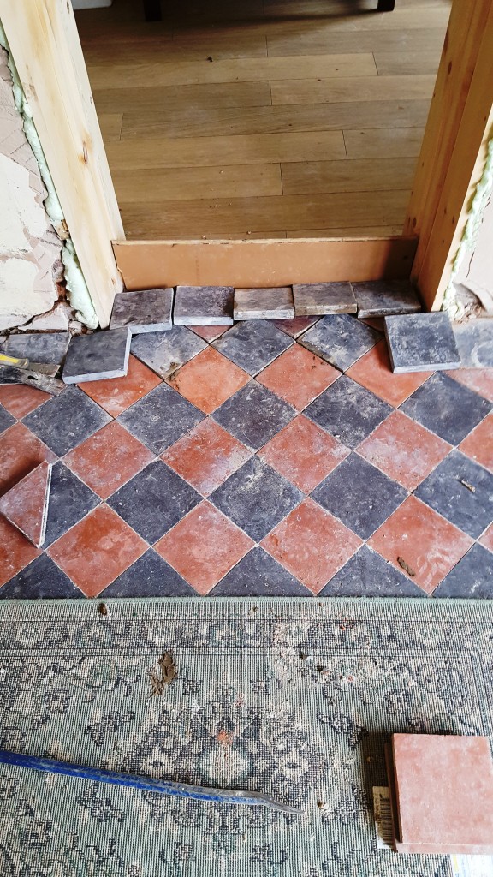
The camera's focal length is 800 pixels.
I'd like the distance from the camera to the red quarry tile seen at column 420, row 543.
1.63 m

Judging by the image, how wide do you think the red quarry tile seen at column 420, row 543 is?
0.14 m

